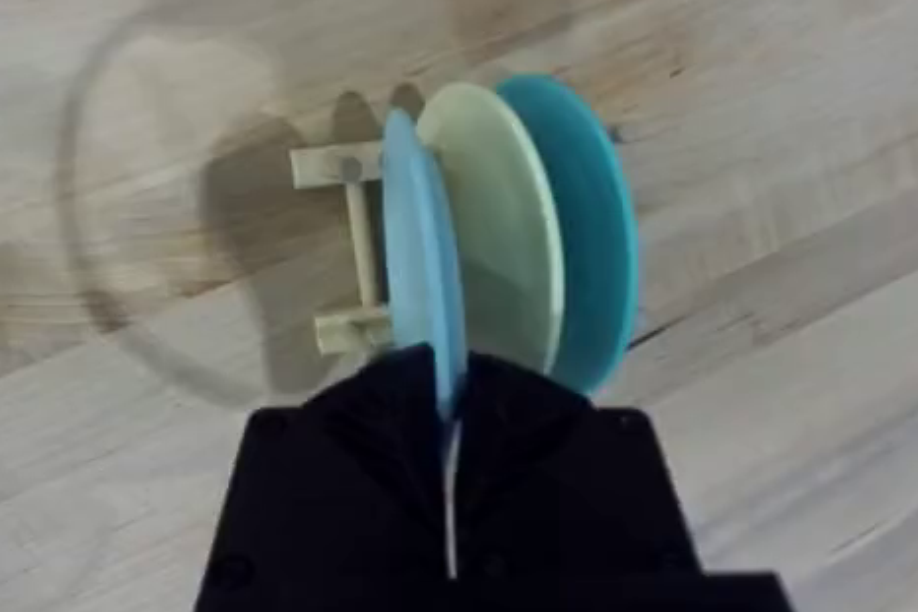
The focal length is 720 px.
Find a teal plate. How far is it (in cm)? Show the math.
Location: (586, 211)
Edge pixels: (552, 78), (607, 376)
Size in pixels = sqrt((607 - 552)^2 + (376 - 78)^2) = 303 px
Actual size: about 9.6 cm
Distance from the camera = focal length * actual size / size in pixels = 720 * 9.6 / 303 = 22.8 cm
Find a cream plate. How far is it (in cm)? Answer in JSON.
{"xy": [497, 221], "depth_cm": 22.0}
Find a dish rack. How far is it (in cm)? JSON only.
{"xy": [331, 166], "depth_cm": 28.6}
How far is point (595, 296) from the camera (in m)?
0.218
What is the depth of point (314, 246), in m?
0.302
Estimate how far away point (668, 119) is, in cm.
33.6
